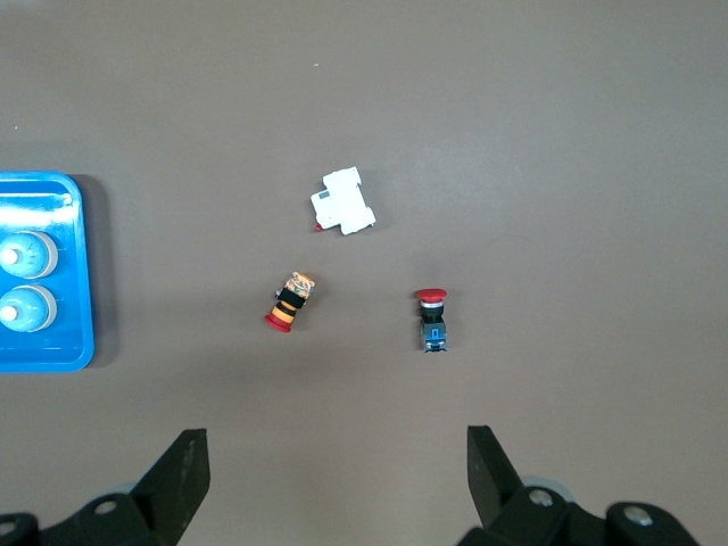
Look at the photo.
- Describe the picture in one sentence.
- Three small parts lie on a grey-brown surface between a blue tray holding two pale blue domed items and the black fingers of a gripper.
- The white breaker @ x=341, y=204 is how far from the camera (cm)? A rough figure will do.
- Approximately 55cm.
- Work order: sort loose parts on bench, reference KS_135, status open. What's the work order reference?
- The work order reference is KS_135.
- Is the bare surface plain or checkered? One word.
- Plain
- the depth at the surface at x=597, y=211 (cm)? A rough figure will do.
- The surface at x=597, y=211 sits about 58cm away.
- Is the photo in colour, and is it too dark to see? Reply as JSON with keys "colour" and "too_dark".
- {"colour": true, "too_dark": false}
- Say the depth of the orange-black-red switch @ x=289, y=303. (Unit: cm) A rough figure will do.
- Depth: 57cm.
